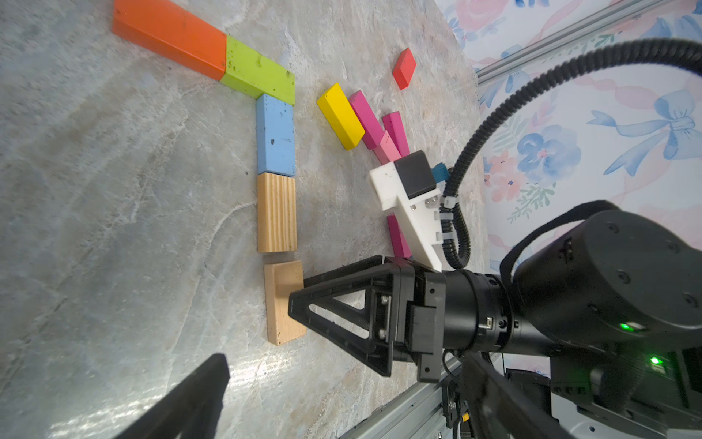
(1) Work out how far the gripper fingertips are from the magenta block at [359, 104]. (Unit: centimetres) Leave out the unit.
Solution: 25.7
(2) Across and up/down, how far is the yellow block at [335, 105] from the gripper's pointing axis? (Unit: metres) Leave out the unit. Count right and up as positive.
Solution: -0.011, 0.075
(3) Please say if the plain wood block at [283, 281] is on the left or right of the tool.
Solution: left
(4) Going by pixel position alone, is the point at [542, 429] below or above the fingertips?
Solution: below
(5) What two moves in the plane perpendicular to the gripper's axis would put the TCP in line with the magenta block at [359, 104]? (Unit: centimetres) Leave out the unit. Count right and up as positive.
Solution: 1.6, 7.4
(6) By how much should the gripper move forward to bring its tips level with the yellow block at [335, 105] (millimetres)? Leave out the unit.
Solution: 212
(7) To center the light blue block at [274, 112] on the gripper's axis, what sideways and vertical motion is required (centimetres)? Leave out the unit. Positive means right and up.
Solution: -5.8, 7.3
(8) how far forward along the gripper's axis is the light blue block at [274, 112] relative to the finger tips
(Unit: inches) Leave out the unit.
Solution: 6.1
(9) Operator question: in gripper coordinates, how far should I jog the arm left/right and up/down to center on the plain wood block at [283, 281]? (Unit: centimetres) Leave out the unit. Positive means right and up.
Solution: -4.9, -3.7
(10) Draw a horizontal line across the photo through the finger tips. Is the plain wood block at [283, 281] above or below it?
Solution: above
